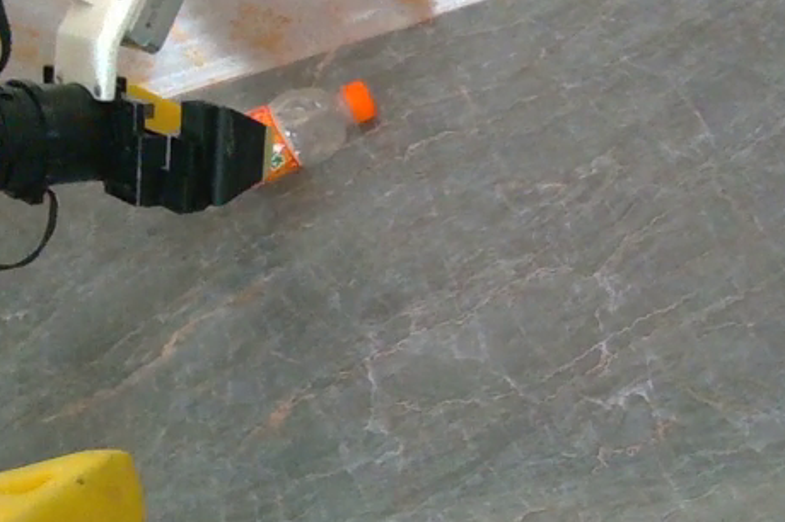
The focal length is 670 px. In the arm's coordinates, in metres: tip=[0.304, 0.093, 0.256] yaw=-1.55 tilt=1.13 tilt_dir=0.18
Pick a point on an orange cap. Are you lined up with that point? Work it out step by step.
Orange cap: at (357, 98)
Where the gripper would land if lowered straight down: below the image
Offset right in the image ≈ -0.159 m
Offset up in the image ≈ 0.352 m
Image right, in the arm's axes = (cos(yaw), sin(yaw)) = (cos(-1.55), sin(-1.55)) = (0.021, -1.000)
Image up, in the arm's axes = (-sin(yaw), cos(yaw)) = (1.000, 0.021)
Move = offset right × image right + offset up × image up = -0.159 × (0.021, -1.000) + 0.352 × (1.000, 0.021) = (0.349, 0.166) m
Target = tip + move = (0.304, 0.093) + (0.349, 0.166) = (0.653, 0.259) m
Distance to move = √(0.349² + 0.166²) = 0.386 m
Lined up (within 0.02 m)? 0.386 ≥ 0.02, so no
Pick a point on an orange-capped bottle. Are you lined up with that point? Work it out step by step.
Orange-capped bottle: at (309, 120)
Where the gripper would land if lowered straight down: below the image
Offset right in the image ≈ -0.190 m
Offset up in the image ≈ 0.330 m
Image right, in the arm's axes = (cos(yaw), sin(yaw)) = (cos(-1.55), sin(-1.55)) = (0.021, -1.000)
Image up, in the arm's axes = (-sin(yaw), cos(yaw)) = (1.000, 0.021)
Move = offset right × image right + offset up × image up = -0.190 × (0.021, -1.000) + 0.330 × (1.000, 0.021) = (0.326, 0.197) m
Target = tip + move = (0.304, 0.093) + (0.326, 0.197) = (0.630, 0.290) m
Distance to move = √(0.326² + 0.197²) = 0.381 m
Lined up (within 0.02 m)? 0.381 ≥ 0.02, so no
